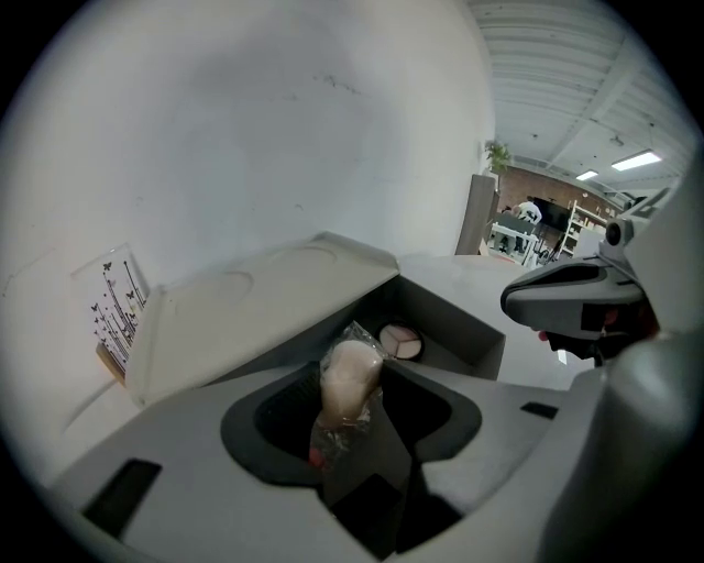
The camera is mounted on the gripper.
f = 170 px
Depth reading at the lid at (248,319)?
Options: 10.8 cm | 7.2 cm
10.8 cm

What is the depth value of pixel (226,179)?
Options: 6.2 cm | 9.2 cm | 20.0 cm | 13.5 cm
13.5 cm

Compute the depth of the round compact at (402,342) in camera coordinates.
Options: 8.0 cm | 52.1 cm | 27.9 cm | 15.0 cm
15.0 cm

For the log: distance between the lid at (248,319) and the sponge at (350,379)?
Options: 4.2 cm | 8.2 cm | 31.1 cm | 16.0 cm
8.2 cm

